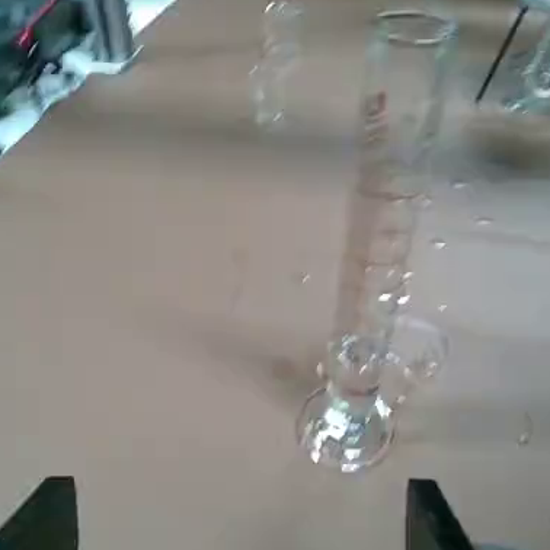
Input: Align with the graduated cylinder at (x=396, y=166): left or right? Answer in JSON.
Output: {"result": "right"}
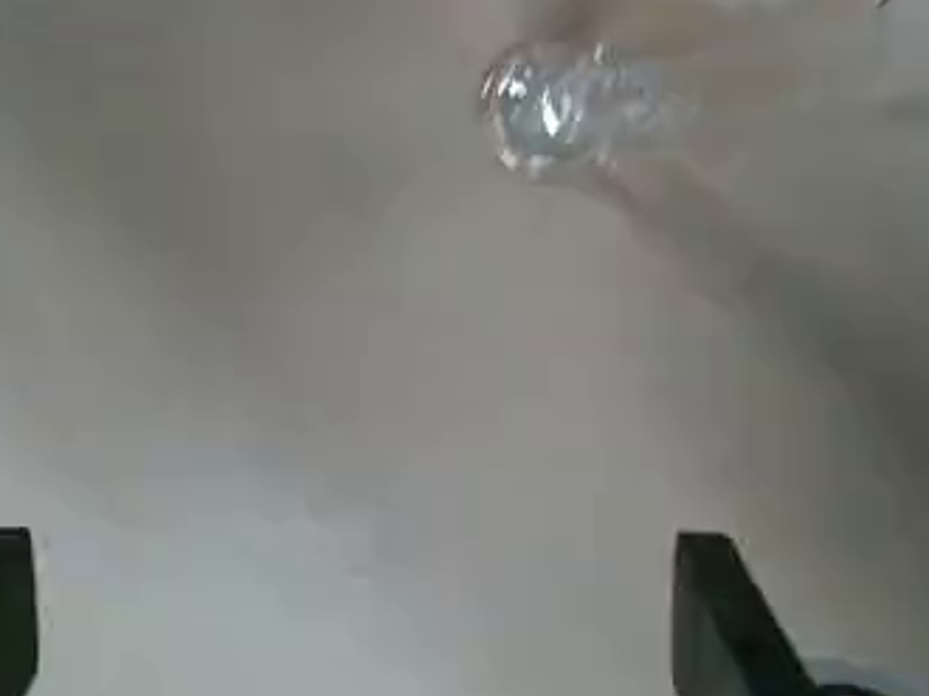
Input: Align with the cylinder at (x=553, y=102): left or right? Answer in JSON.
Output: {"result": "right"}
